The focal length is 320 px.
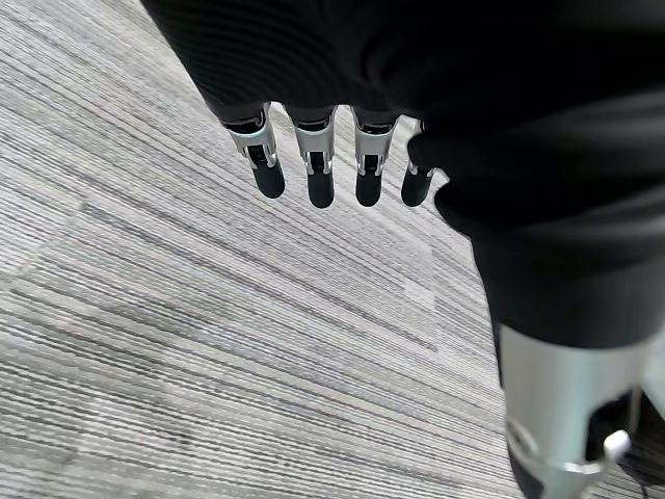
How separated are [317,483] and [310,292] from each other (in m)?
0.175

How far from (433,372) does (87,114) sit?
461 millimetres

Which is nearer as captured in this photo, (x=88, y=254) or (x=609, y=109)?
(x=609, y=109)

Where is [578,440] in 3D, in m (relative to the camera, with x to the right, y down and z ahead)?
(0.060, 0.043, 0.082)

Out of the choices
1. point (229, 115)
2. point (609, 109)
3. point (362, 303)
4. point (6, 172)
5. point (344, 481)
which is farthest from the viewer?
point (362, 303)

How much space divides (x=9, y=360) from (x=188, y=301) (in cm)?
11.0

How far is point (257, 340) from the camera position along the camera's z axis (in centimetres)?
29.5

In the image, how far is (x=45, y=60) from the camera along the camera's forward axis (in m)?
0.280

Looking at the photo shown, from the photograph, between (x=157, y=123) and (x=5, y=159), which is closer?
(x=5, y=159)

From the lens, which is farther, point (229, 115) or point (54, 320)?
point (54, 320)

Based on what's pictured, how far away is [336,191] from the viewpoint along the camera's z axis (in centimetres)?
45.5

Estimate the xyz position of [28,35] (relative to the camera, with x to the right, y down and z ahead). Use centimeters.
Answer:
(-27.4, -20.5, 27.9)

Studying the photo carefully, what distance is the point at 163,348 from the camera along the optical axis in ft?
0.812

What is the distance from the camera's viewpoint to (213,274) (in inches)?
11.61

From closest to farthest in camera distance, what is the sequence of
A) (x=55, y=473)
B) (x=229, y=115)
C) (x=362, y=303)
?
(x=229, y=115) → (x=55, y=473) → (x=362, y=303)

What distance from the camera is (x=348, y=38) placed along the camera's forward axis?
0.180 feet

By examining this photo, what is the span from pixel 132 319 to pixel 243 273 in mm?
100

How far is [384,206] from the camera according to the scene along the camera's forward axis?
516 millimetres

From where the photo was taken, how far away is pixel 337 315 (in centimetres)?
36.5

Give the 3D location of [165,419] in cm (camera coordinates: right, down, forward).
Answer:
(-12.3, 10.7, 23.0)

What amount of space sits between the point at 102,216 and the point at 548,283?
0.304 m

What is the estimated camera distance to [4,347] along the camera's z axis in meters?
0.194

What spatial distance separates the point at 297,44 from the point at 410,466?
1.270ft
